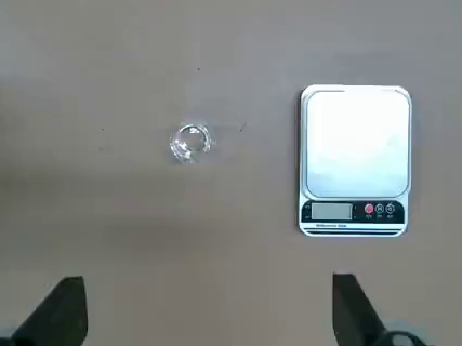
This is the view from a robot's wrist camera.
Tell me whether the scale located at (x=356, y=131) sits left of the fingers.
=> No.
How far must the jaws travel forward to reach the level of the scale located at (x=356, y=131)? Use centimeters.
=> 39.4
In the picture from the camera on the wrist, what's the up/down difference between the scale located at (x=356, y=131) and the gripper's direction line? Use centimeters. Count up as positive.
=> 0.8
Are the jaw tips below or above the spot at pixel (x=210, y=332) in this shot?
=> Above.
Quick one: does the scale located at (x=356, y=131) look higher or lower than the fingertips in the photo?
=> Higher.
